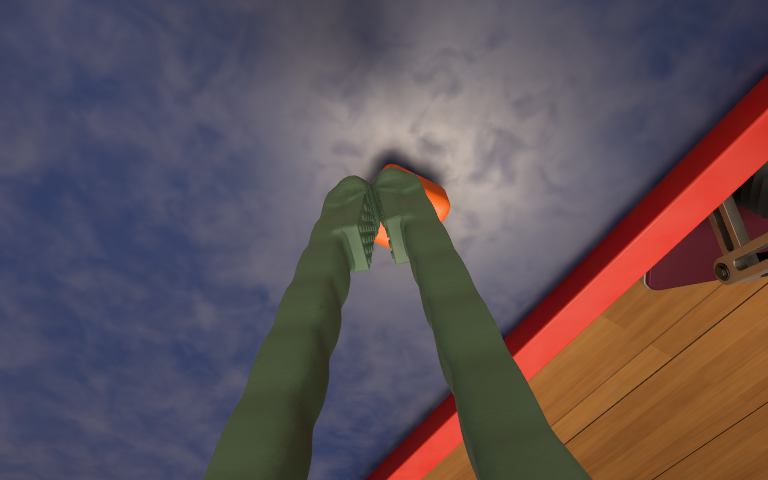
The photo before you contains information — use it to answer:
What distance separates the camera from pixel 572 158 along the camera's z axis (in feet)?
0.97

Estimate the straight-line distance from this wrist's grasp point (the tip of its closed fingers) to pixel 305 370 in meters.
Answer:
0.10

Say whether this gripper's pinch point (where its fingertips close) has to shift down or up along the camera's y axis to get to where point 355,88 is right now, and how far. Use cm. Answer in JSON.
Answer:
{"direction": "up", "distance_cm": 8.2}

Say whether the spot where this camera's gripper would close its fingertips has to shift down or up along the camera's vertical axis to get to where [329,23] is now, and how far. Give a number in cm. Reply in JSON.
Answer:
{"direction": "up", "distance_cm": 11.5}

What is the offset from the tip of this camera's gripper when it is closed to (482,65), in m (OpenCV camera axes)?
(0.065, -0.095, 0.094)

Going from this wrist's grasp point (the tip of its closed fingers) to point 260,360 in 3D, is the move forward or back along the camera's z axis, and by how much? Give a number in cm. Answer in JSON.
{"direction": "back", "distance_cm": 8.3}

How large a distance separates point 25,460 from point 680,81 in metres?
0.67

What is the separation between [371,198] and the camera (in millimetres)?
165

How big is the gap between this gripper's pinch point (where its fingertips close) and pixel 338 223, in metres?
0.04

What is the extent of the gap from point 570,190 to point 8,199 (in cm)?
40.5

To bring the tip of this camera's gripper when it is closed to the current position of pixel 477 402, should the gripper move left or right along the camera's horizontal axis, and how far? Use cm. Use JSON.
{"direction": "right", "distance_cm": 1.8}

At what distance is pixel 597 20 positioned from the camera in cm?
25.6

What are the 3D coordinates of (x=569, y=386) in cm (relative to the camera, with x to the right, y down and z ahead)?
(66.9, 52.8, 153.1)

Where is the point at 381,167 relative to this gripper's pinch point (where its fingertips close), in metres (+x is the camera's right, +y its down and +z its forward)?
(0.001, -0.036, 0.125)

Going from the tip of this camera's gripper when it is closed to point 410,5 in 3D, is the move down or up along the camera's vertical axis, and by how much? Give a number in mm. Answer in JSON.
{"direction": "up", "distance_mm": 124}

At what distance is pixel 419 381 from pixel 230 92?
0.947ft

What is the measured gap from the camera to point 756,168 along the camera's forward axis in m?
0.28

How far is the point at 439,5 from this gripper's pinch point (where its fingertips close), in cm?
15.1

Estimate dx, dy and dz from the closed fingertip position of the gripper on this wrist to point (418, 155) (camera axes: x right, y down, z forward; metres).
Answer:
(0.027, -0.043, 0.121)

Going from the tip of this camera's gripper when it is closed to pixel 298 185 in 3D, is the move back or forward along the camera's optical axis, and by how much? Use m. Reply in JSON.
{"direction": "forward", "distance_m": 0.130}
